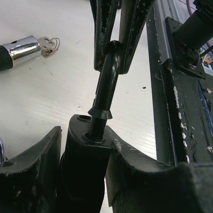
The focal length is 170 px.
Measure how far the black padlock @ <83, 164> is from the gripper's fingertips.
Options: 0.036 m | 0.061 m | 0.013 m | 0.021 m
0.061 m

